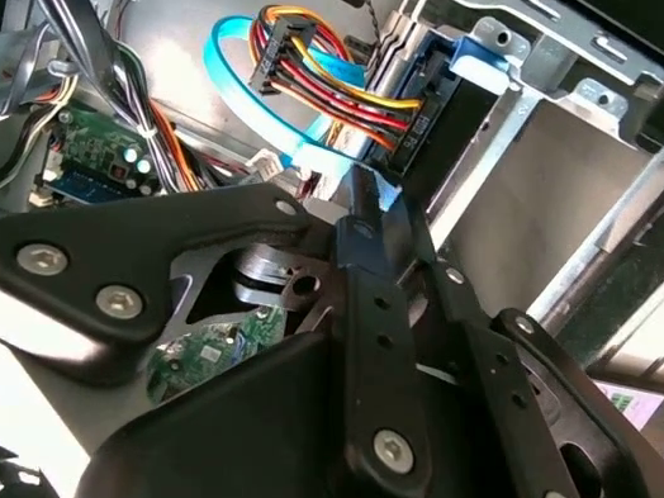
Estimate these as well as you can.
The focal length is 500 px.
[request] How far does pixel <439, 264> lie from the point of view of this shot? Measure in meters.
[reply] 0.126 m
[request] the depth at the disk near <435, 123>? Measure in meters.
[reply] 0.153 m
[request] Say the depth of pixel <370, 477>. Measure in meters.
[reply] 0.061 m
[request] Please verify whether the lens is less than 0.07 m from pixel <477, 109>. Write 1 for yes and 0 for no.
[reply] 0
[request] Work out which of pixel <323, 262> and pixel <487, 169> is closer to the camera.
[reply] Pixel <323, 262>
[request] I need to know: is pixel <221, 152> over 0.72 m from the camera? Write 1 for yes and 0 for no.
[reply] 0
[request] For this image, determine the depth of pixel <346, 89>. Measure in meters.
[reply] 0.145 m
